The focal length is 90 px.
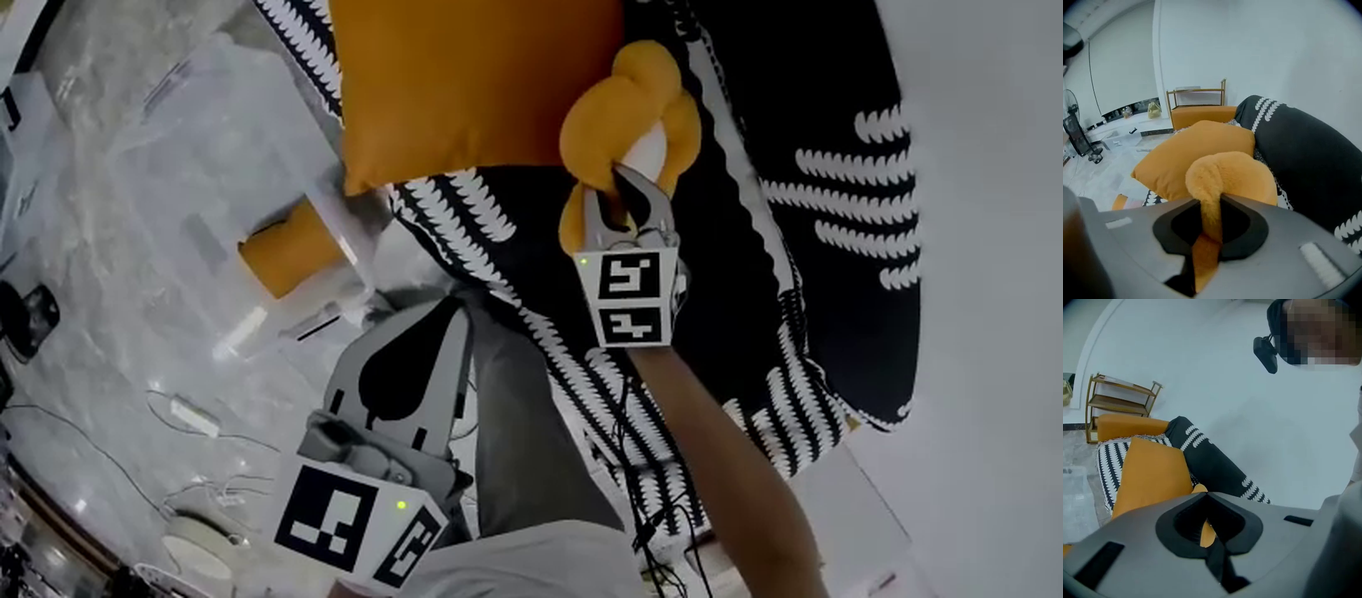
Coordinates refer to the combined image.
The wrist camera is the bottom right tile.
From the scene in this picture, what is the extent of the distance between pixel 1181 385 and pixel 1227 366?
500mm

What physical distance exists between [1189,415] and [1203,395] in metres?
0.225

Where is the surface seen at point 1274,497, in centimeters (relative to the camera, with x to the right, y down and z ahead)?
(45.3, 35.8, 52.1)

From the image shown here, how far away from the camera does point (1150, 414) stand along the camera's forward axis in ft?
3.282

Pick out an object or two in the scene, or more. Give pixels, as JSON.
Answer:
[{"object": "wooden shelf rack", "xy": [1118, 396]}]

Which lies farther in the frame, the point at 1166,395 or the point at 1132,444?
the point at 1166,395

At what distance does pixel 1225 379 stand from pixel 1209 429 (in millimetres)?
431

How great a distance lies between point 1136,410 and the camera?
734 mm

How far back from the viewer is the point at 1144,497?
0.809ft

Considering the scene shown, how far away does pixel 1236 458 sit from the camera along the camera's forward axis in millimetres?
630

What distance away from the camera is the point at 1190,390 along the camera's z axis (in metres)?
0.745

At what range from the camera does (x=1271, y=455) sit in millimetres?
526

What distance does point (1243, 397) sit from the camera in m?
0.565

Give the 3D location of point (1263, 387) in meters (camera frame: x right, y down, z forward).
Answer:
(0.360, -0.424, 0.496)

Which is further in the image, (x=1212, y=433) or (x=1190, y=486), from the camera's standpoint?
(x=1212, y=433)

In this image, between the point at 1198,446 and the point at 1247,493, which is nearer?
the point at 1247,493

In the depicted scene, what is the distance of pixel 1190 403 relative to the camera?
2.495ft

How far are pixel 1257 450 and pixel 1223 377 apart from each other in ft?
2.057
